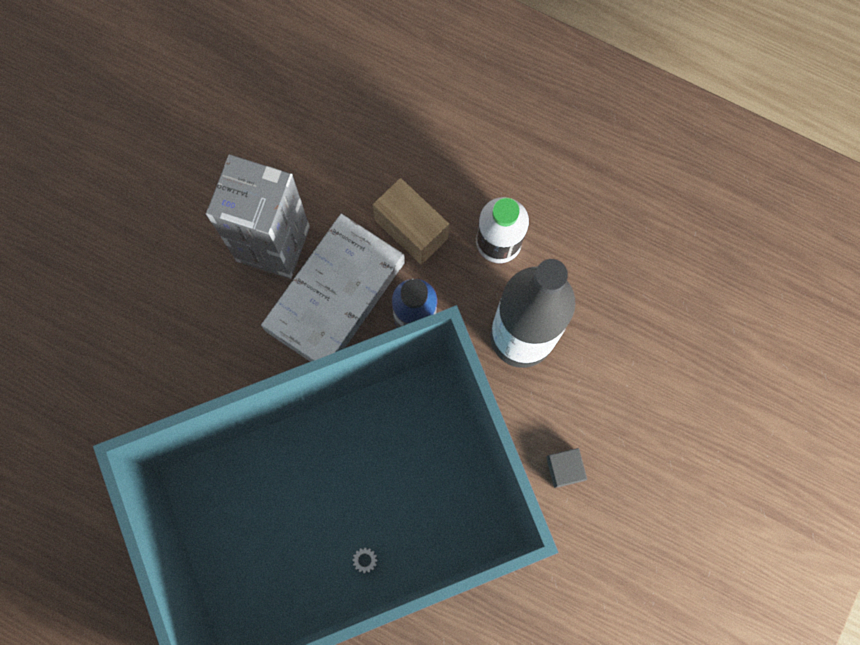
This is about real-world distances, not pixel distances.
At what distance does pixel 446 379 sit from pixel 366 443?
0.396 feet

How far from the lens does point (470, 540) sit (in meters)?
1.251

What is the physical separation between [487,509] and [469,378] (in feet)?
0.674

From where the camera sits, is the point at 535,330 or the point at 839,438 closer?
the point at 535,330

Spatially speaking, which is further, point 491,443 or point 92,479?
point 92,479

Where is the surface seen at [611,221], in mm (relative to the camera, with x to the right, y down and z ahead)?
(223, -124, 1335)

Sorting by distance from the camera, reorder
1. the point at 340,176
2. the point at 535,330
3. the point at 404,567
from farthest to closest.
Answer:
the point at 340,176, the point at 404,567, the point at 535,330

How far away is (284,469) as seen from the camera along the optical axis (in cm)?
126.6

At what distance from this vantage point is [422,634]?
123.2 centimetres

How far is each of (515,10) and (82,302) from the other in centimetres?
65.2

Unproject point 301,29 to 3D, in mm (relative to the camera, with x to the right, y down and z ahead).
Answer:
(-164, -372, 1383)

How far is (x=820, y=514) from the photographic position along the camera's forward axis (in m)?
1.264

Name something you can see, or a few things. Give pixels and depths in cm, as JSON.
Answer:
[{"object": "block", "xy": [566, 468], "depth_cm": 124.6}, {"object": "bottle", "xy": [532, 314], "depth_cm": 108.3}]

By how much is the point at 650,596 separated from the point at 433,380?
1.152 feet

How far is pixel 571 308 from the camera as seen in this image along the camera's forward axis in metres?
1.111

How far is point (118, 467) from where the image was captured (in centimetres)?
107.7

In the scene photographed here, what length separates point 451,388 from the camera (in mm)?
1287

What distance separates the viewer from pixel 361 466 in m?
1.268
